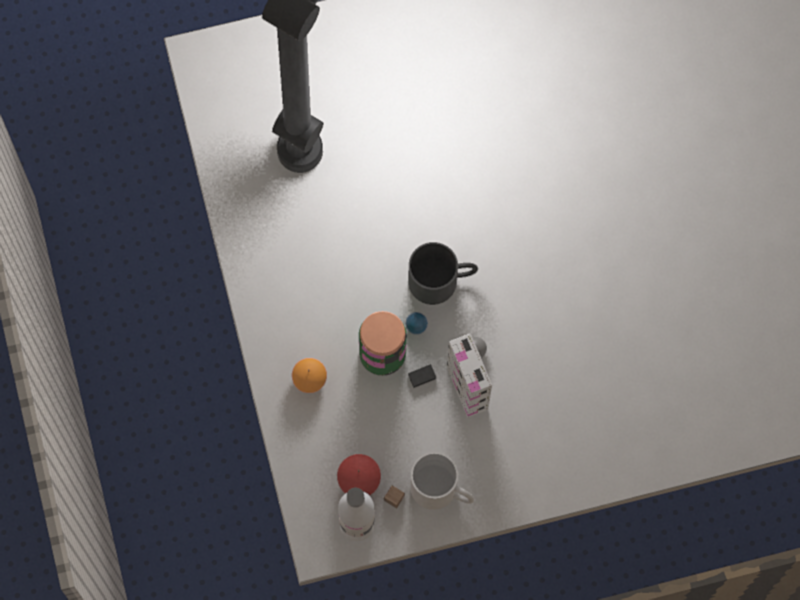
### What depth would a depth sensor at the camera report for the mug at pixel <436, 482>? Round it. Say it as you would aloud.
Four hundred twenty-eight centimetres.

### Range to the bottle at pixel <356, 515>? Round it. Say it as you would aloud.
Four hundred nine centimetres.

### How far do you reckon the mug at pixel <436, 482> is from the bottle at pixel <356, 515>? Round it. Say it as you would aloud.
Twenty-three centimetres.

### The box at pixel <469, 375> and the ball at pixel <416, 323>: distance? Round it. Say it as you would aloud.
Twenty-one centimetres.

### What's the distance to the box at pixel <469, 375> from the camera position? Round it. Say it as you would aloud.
Four hundred sixteen centimetres.

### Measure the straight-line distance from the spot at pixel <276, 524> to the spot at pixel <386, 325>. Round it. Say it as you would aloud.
Eighty-seven centimetres.

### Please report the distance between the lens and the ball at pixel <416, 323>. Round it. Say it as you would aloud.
Four hundred thirty-two centimetres.

